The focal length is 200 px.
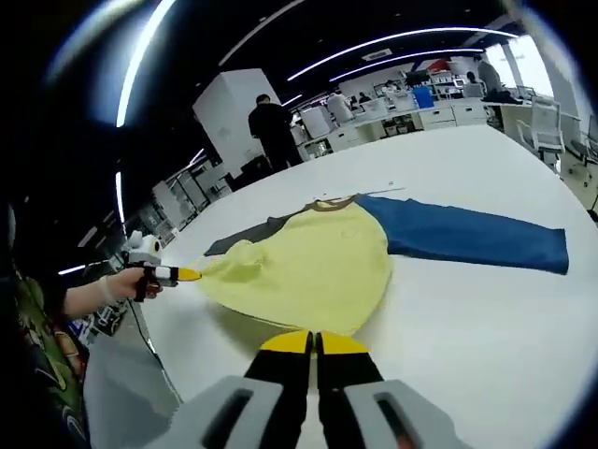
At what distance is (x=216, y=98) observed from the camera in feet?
7.587

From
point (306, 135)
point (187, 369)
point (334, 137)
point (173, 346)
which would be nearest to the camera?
point (187, 369)

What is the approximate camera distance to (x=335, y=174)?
69.5 cm

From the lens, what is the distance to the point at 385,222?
333 millimetres

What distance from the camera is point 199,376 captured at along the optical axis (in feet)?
0.731

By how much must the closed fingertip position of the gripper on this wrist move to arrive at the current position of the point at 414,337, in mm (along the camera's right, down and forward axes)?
(95, 45, 36)

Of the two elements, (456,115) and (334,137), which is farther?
(334,137)

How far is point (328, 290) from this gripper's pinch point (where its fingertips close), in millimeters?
119

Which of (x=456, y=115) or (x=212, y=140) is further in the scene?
(x=212, y=140)

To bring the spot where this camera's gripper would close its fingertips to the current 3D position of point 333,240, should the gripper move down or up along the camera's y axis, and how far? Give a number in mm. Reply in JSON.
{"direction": "up", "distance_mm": 52}

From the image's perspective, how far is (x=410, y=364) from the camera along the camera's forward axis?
0.143m

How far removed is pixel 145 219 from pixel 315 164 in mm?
6264

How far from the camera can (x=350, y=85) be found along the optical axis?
5.313 metres

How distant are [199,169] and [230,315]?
267.10 inches

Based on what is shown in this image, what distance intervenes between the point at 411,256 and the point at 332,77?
7.378 m

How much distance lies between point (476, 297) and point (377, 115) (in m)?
2.359

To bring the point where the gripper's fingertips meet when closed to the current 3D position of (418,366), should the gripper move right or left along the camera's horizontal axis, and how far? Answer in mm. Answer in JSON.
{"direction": "right", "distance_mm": 90}

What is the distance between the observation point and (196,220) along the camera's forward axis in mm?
1525

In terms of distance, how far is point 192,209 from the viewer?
5.774 meters

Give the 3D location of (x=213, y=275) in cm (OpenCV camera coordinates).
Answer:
(-18.8, 7.0, 34.4)

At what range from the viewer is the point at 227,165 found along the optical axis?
3120mm

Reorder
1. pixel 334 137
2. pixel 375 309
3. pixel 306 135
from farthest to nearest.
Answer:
pixel 306 135 → pixel 334 137 → pixel 375 309

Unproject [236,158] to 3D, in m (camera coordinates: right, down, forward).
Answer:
(-1.242, -1.358, 2.946)

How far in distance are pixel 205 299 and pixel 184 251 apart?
633 mm

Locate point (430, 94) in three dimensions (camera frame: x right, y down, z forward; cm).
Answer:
(133.0, -161.9, 143.6)

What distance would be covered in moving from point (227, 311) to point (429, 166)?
59.6cm

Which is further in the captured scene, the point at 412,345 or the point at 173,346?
the point at 173,346
